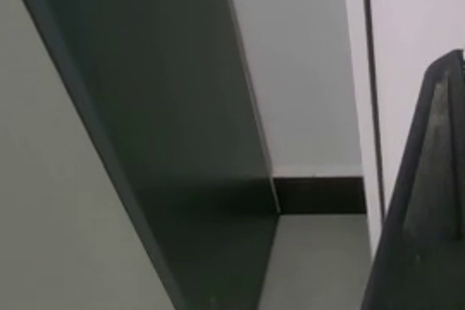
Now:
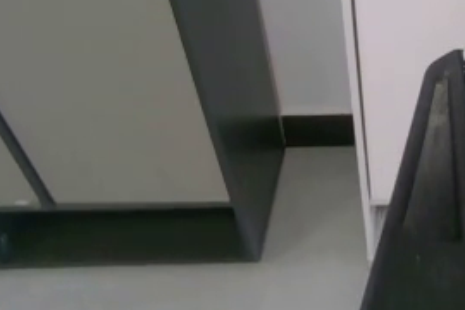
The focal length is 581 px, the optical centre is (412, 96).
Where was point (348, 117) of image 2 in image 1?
[362, 177]
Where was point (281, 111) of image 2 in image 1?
[273, 171]
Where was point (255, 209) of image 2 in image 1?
out of view
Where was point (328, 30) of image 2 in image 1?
[336, 69]
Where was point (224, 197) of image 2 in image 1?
out of view
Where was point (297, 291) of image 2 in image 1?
out of view
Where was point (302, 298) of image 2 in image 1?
out of view
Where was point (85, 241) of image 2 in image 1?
out of view
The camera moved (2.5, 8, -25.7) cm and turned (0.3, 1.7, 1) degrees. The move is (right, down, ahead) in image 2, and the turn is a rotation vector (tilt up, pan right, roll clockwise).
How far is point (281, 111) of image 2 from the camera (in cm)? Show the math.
Match in image 1: (273, 171)
Lens distortion: small
With the camera's turn undone = (273, 171) rotated by (-0.3, -1.7, -1) degrees = (256, 177)
Shift in y = 177 - 111 = 66 px
Pixels from centre = 177 - 96 = 81 px
Depth = (focal length * move down - pixels from centre * move ahead) / shift = (581 * 8 - 81 * (-25.7)) / 66 = (4648 - (-2081.7)) / 66 = 6729.7 / 66 = 102.0 cm
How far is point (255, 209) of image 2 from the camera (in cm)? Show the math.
Match in image 1: out of view, so can't triangulate
Depth by eye ~ 85.2 cm
